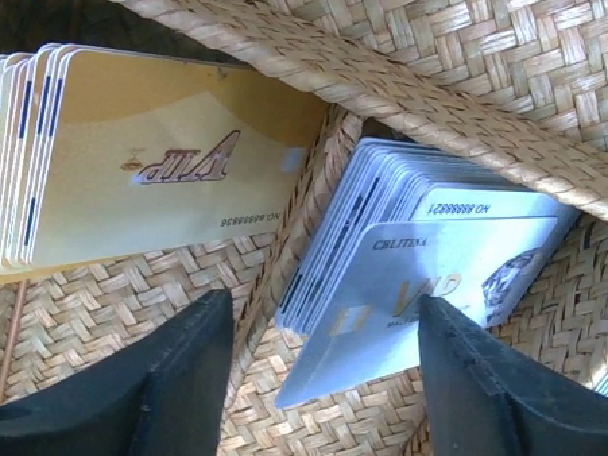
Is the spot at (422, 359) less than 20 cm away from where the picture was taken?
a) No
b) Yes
b)
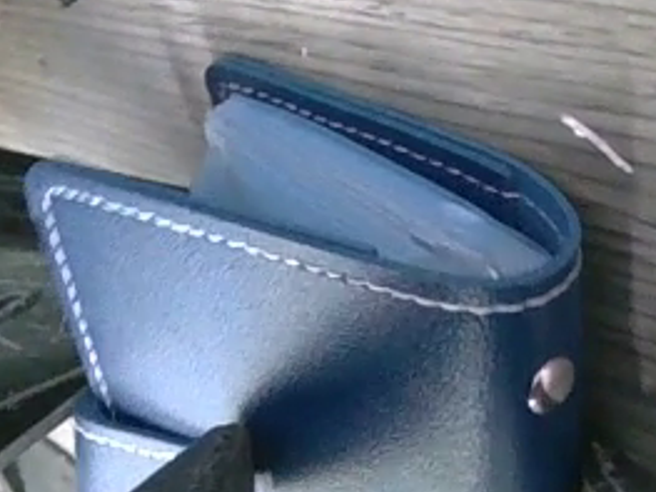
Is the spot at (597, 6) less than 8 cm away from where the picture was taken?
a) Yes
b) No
b)
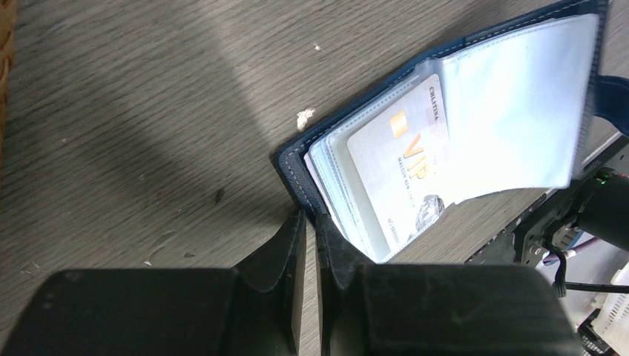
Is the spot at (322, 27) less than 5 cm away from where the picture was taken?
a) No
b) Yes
a)
